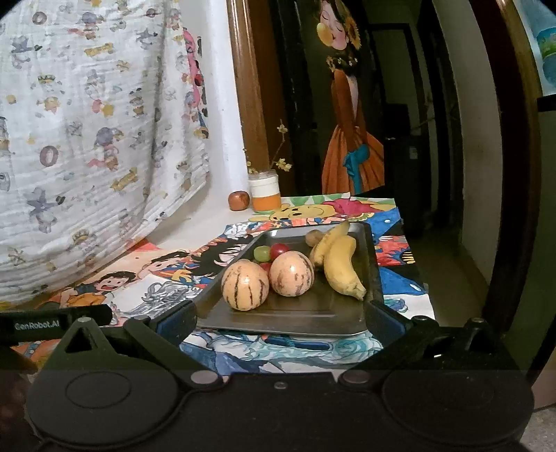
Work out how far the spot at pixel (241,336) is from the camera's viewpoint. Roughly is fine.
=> About 23 cm.
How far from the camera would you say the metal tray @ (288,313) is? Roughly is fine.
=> About 26 cm.
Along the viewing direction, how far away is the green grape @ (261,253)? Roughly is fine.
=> About 39 cm.
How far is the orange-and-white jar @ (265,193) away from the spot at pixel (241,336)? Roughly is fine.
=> About 50 cm.
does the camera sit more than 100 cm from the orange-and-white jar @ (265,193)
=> Nope.
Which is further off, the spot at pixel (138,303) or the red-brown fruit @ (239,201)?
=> The red-brown fruit @ (239,201).
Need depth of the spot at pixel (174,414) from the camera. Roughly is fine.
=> About 4 cm.
